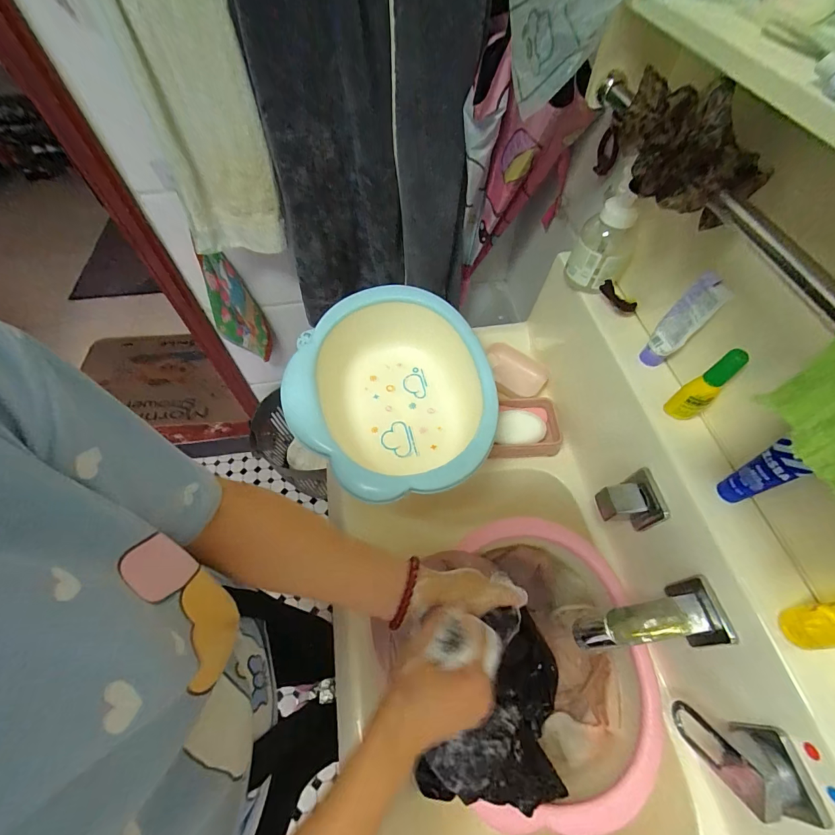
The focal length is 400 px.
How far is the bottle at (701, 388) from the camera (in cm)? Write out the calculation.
Opposite edges: (670, 417), (745, 351)
Actual span ≈ 10.1 cm
Span in the image = sqrt((745 - 670)^2 + (417 - 351)^2) = 100 px
Depth = focal length * actual span / span in the image = 400 * 10.1 / 100 = 40.4 cm
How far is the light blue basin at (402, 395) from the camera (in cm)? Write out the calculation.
Opposite edges: (280, 396), (498, 398)
Actual span ≈ 31.9 cm
Span in the image = sqrt((498 - 280)^2 + (398 - 396)^2) = 218 px
Depth = focal length * actual span / span in the image = 400 * 31.9 / 218 = 58.5 cm
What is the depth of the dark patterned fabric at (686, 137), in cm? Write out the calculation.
Opposite edges: (716, 79), (715, 226)
Actual span ≈ 11.8 cm
Span in the image = sqrt((716 - 715)^2 + (226 - 79)^2) = 147 px
Depth = focal length * actual span / span in the image = 400 * 11.8 / 147 = 32.1 cm
